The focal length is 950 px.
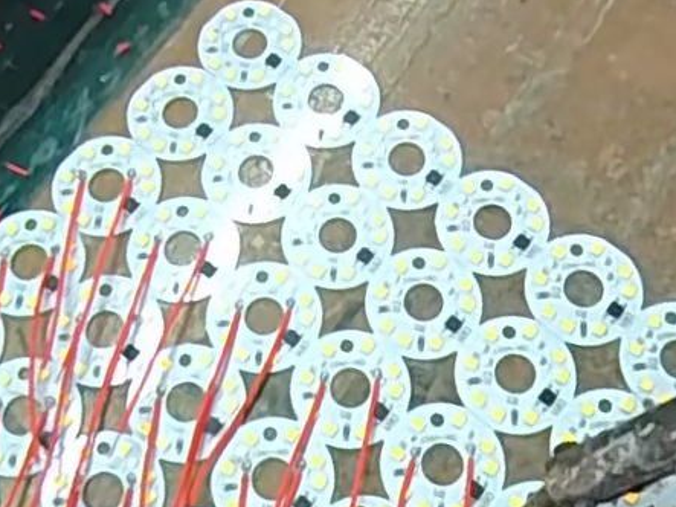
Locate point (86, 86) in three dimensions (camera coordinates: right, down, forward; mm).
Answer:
(-78, -51, 291)

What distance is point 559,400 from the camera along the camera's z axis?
246 millimetres

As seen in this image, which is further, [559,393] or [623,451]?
[559,393]

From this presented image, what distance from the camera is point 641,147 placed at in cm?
27.3

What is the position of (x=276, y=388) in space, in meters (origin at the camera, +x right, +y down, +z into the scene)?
(-0.016, 0.036, 0.251)

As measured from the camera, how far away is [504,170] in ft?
0.89

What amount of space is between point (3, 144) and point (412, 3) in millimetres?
131

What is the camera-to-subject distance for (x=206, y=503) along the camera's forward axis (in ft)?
0.79

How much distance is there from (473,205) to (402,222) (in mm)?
21

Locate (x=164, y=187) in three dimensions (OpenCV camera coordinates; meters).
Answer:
(-0.050, -0.019, 0.273)

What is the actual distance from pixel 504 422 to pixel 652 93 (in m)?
0.11

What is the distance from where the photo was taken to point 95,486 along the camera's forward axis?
0.797 ft

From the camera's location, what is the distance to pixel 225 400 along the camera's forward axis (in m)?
0.25

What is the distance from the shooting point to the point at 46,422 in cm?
24.9

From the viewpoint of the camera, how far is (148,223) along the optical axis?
269 millimetres

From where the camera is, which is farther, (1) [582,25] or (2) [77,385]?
(1) [582,25]

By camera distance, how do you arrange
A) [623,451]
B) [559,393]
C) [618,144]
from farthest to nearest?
[618,144]
[559,393]
[623,451]

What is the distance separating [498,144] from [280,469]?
111 millimetres

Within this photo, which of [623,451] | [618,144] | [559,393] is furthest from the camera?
[618,144]

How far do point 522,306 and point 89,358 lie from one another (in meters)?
0.12

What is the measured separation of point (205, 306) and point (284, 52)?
8.3cm

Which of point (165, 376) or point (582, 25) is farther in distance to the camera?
point (582, 25)

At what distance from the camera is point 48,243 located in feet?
0.88
